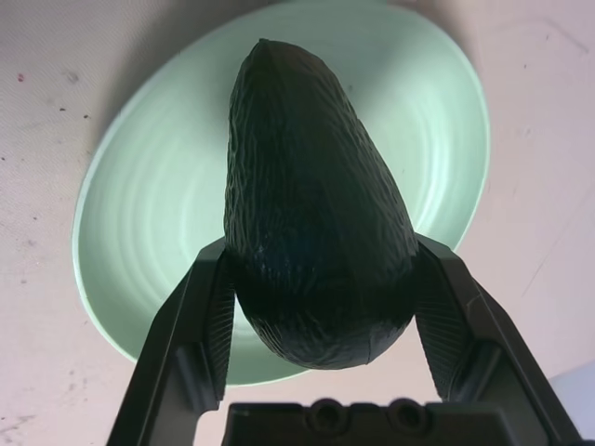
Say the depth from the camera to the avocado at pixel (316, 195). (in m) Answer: 0.085 m
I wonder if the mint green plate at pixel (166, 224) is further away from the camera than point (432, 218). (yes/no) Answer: no
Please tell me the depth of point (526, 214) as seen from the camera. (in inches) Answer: 10.1 in
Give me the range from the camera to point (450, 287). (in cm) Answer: 8.9 cm
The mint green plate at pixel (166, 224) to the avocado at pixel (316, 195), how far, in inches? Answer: 4.0 in
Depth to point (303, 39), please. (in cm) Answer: 13.6 cm
